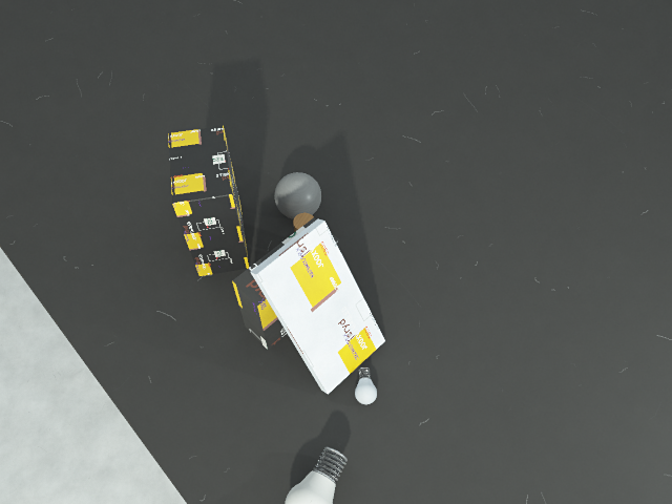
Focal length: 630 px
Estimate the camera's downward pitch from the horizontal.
Approximately 58°.
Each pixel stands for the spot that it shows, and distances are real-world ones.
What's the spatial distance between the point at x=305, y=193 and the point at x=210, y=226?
Approximately 129 mm.
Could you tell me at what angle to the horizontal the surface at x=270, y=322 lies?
Approximately 90°.
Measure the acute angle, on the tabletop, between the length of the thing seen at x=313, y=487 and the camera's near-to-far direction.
Approximately 28°.
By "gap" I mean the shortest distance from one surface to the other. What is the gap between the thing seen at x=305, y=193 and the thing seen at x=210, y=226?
Approximately 42 mm.
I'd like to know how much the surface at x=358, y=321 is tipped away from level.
Approximately 55°.
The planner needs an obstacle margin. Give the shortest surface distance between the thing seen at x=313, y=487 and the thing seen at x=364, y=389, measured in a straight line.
Approximately 59 mm.
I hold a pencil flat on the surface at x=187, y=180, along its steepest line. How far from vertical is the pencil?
Approximately 90°.
